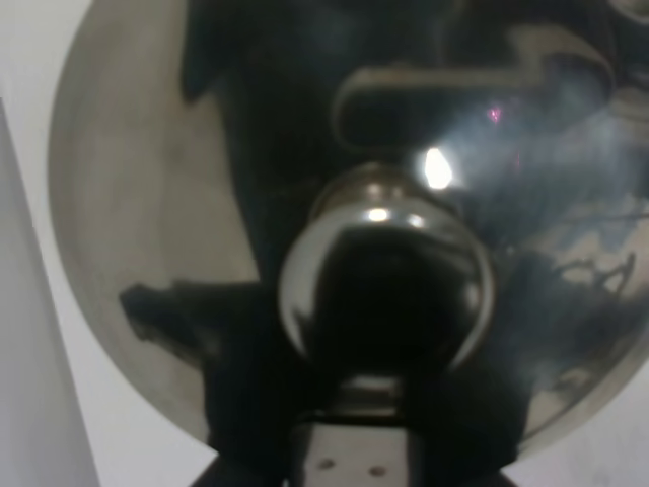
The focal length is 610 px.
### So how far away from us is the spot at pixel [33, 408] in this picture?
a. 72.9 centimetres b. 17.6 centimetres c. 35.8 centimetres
c

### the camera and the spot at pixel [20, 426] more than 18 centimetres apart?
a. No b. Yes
b

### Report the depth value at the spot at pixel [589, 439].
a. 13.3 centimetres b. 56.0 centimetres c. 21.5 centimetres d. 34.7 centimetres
c

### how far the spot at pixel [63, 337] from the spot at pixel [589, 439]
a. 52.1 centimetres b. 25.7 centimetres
b

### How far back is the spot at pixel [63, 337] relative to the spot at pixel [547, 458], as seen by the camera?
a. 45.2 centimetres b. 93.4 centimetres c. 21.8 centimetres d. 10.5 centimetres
d

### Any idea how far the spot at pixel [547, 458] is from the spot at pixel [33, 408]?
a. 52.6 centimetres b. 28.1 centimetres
b

